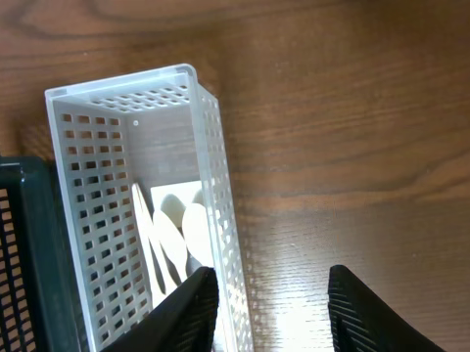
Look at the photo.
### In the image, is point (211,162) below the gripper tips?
No.

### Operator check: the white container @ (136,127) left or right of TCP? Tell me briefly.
Should be left.

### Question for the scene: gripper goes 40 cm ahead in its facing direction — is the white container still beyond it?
no

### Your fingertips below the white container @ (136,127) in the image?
Yes.

